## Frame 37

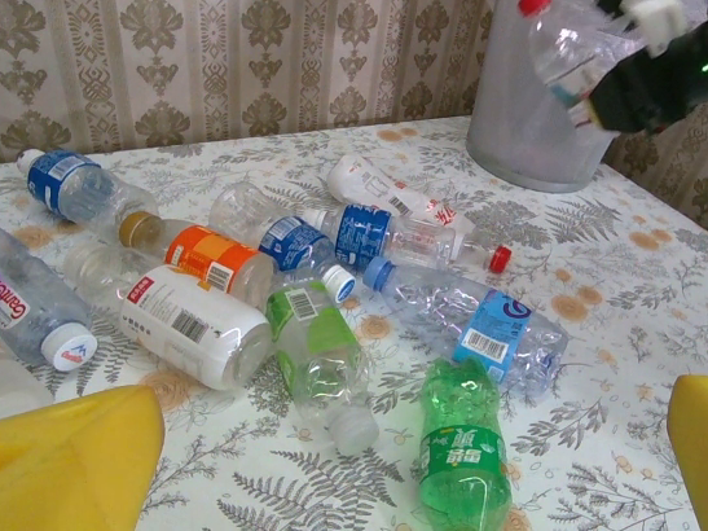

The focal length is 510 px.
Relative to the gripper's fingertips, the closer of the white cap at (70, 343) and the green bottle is the green bottle.
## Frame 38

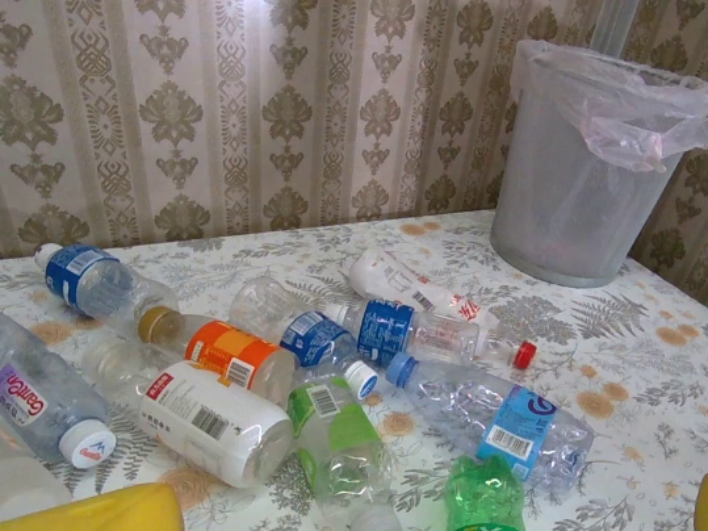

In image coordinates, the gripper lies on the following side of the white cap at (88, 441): right.
